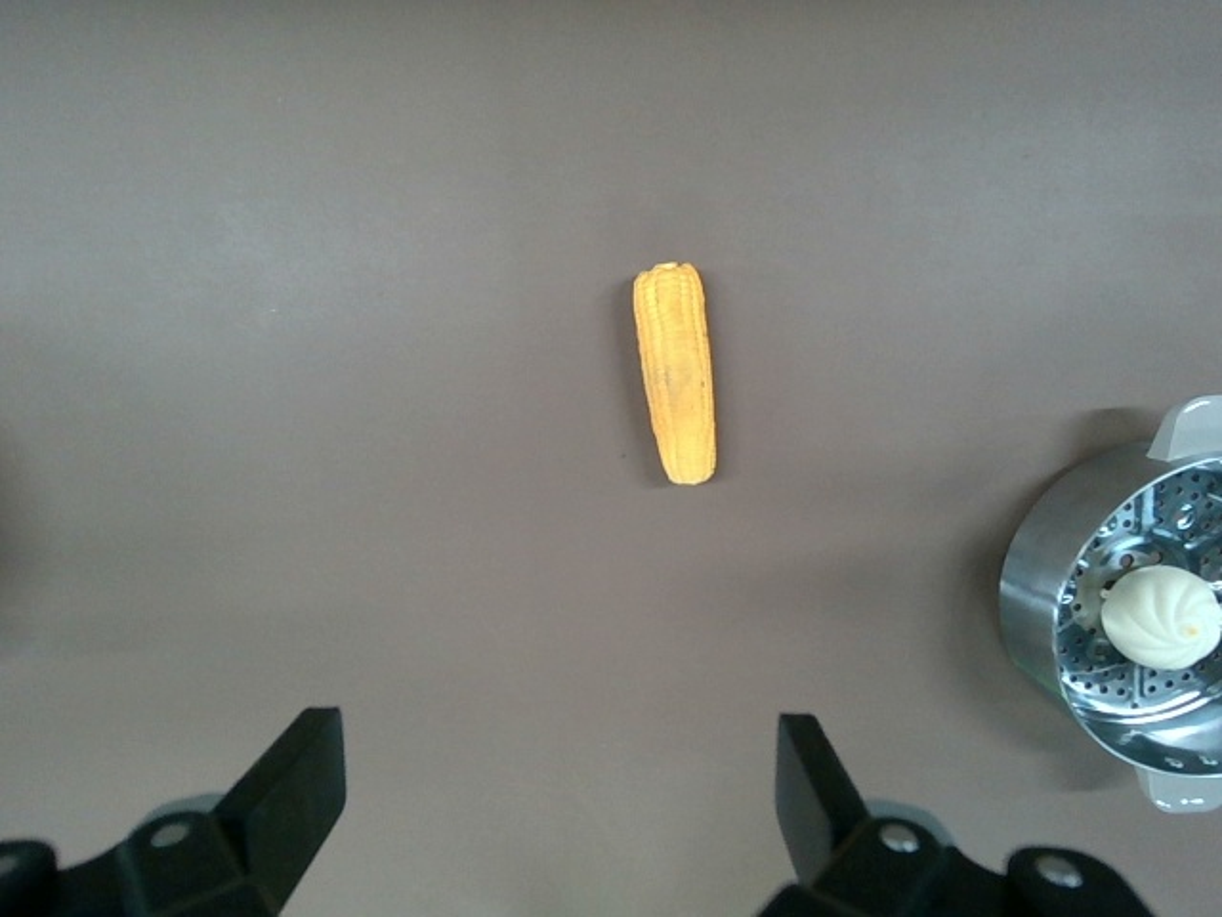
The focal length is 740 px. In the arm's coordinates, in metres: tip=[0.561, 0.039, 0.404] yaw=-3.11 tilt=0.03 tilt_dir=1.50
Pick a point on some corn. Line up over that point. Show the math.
Corn: pixel (669, 295)
Spot straight below the gripper: (597, 464)
Offset right in the picture ≈ 0.052 m
Offset up in the picture ≈ 0.122 m
Picture right, in the arm's axes = (cos(yaw), sin(yaw)) = (cos(-3.11), sin(-3.11)) = (-1.000, -0.032)
Picture up, in the arm's axes = (-sin(yaw), cos(yaw)) = (0.032, -1.000)
Move = offset right × picture right + offset up × picture up = 0.052 × (-1.000, -0.032) + 0.122 × (0.032, -1.000) = (-0.048, -0.124) m
New position = tip + move = (0.561, 0.039) + (-0.048, -0.124) = (0.513, -0.085) m
Distance to move = √((-0.048)² + (-0.124)²) = 0.133 m
Lined up before moving (within 0.02 m)? 0.133 ≥ 0.02, so no
